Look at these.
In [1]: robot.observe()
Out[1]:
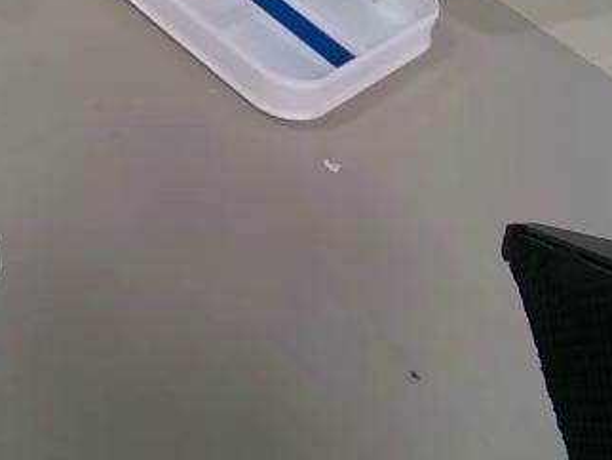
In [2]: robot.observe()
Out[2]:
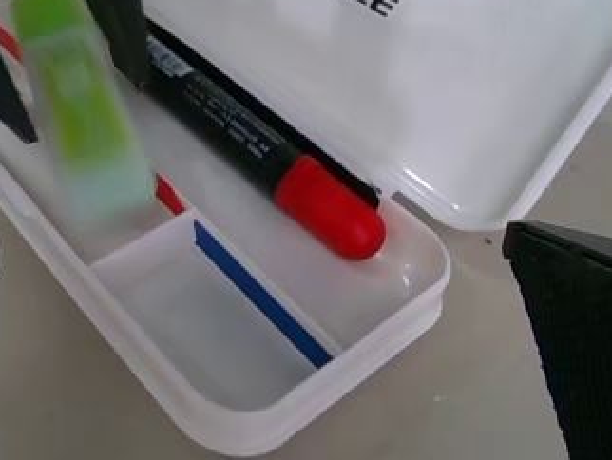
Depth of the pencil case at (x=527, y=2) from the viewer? 198 mm
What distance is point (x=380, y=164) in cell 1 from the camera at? 249 mm
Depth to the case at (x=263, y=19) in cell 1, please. 281 mm
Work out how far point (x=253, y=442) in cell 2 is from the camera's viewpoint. 170 mm
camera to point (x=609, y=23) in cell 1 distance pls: 326 mm
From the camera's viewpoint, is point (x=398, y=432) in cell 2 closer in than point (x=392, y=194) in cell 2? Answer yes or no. Yes
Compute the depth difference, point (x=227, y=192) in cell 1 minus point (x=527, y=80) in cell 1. -65 mm
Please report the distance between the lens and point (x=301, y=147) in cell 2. 224 mm
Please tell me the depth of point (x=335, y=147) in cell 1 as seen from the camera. 250 mm
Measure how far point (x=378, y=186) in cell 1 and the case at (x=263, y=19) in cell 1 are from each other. 87 mm
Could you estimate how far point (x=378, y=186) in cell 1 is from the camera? 241 mm
